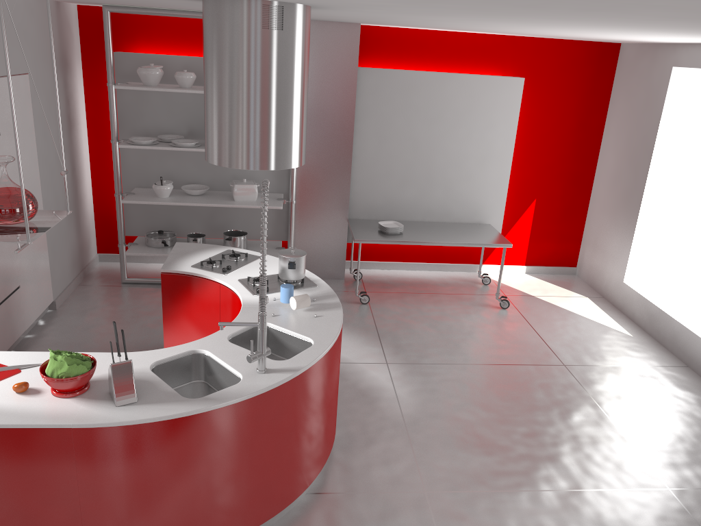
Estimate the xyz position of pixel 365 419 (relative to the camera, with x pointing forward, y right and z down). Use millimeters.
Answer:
(4148, 105, 1069)

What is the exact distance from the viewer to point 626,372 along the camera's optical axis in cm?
501

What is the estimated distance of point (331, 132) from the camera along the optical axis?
6.05m

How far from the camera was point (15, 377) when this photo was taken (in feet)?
9.05

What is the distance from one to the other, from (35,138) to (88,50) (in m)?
1.47

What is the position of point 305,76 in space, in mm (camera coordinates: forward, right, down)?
(3704, -274, -1138)

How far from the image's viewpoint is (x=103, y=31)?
5892mm

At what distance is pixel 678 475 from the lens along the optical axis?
3791 millimetres

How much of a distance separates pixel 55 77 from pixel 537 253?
19.0ft

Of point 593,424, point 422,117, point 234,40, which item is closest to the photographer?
point 234,40

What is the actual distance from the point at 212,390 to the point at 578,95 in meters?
5.26

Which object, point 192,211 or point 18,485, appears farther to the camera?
point 192,211

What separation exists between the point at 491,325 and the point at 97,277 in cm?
397

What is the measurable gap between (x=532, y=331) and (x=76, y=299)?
14.0 feet

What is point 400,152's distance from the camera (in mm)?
6255

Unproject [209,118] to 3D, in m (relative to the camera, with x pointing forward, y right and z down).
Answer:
(3.68, -0.85, -0.88)

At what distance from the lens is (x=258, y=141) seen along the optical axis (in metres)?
3.61

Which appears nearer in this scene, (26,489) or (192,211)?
(26,489)

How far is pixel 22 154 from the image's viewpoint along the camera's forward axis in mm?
4694

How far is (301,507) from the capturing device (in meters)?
3.32

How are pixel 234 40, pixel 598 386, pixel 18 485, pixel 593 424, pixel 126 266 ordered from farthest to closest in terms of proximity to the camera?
1. pixel 126 266
2. pixel 598 386
3. pixel 593 424
4. pixel 234 40
5. pixel 18 485

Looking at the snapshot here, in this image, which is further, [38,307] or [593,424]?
[38,307]

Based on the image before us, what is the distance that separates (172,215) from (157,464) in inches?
158
